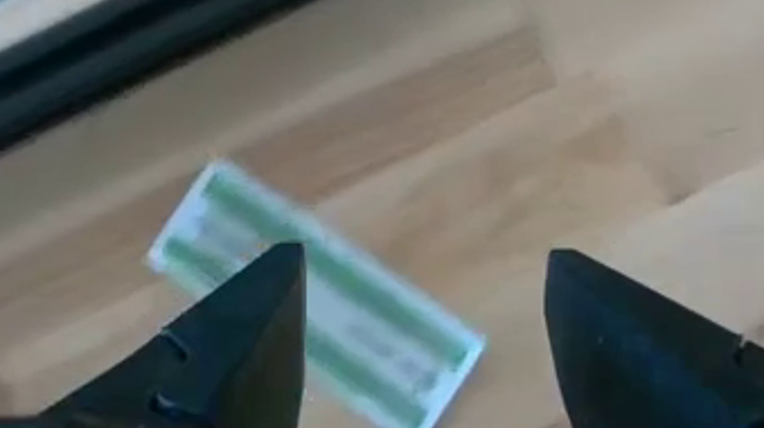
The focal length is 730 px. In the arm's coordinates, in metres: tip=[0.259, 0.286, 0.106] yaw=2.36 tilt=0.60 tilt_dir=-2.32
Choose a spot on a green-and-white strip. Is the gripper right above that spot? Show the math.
Green-and-white strip: at (393, 350)
Spot straight below the gripper: (412, 305)
Offset right in the picture ≈ -0.006 m
Offset up in the picture ≈ -0.012 m
Picture right, in the arm's axes = (cos(yaw), sin(yaw)) = (cos(2.36), sin(2.36)) = (-0.710, 0.704)
Picture up, in the arm's axes = (-sin(yaw), cos(yaw)) = (-0.704, -0.710)
Move = offset right × picture right + offset up × picture up = -0.006 × (-0.710, 0.704) + (-0.012) × (-0.704, -0.710) = (0.013, 0.004) m
New position = tip + move = (0.259, 0.286) + (0.013, 0.004) = (0.272, 0.290) m
Distance to move = √(0.013² + 0.004²) = 0.014 m
Lined up (within 0.02 m)? 0.014 < 0.02, so yes
